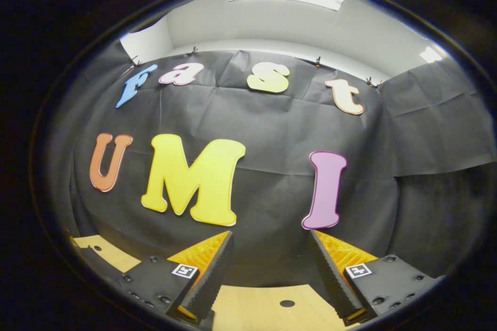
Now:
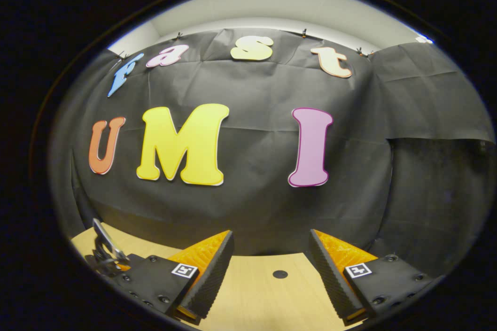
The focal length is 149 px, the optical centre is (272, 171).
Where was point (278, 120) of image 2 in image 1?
[294, 163]
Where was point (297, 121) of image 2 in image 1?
[314, 165]
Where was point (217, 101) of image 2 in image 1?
[233, 137]
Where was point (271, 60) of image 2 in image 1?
[287, 94]
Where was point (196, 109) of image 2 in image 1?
[210, 144]
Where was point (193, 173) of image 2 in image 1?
[204, 212]
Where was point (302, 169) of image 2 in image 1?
[315, 213]
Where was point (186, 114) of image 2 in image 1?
[199, 148]
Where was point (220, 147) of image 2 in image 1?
[234, 188]
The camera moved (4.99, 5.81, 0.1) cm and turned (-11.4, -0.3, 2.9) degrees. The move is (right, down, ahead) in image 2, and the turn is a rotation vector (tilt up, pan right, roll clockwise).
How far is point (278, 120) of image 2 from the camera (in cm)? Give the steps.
Match in image 1: (294, 163)
Lens distortion: too large to triangulate
Estimated depth ≈ 45.4 cm
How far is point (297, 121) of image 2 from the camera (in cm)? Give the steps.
Match in image 1: (314, 165)
Lens distortion: too large to triangulate
Estimated depth ≈ 45.0 cm
